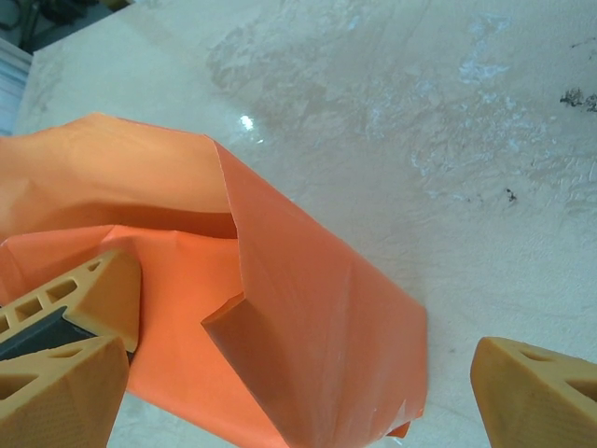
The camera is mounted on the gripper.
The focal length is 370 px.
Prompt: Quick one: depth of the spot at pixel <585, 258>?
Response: 8in.

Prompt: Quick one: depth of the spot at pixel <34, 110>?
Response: 24in.

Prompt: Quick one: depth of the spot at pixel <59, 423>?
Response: 3in.

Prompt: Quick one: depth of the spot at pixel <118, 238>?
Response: 6in.

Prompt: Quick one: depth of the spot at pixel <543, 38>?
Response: 10in.

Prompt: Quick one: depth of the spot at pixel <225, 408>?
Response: 5in.

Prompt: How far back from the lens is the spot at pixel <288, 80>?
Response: 14in.

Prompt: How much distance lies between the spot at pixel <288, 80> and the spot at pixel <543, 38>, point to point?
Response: 8in.

